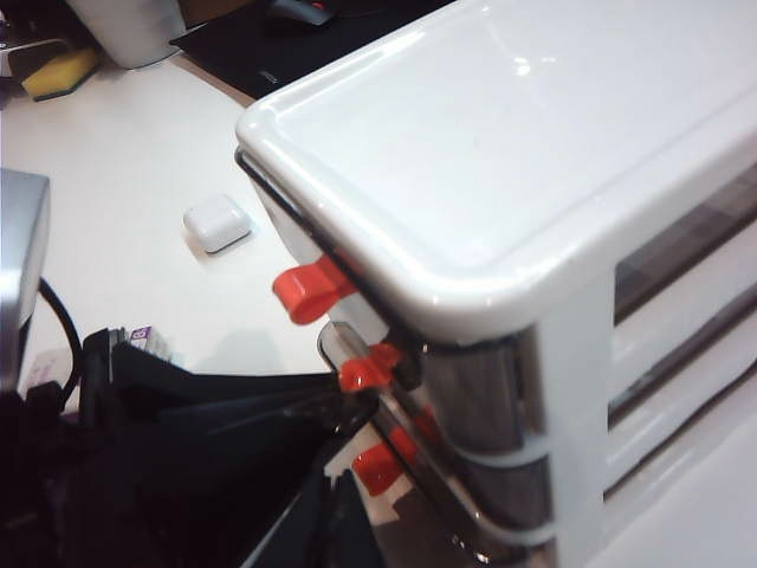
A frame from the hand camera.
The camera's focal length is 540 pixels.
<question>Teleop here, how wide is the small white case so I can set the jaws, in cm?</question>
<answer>About 4.0 cm</answer>
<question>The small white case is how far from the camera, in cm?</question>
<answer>About 40.5 cm</answer>
